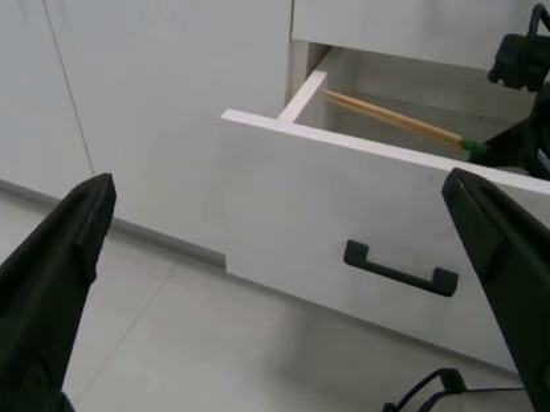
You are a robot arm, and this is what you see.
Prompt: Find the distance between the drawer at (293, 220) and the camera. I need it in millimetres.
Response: 420

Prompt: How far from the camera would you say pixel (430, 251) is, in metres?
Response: 0.382

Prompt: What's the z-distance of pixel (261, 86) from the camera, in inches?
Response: 22.5

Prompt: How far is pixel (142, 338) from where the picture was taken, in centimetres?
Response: 77.2

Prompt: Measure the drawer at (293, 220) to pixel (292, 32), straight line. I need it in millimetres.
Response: 240

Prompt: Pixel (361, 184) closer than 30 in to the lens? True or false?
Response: true

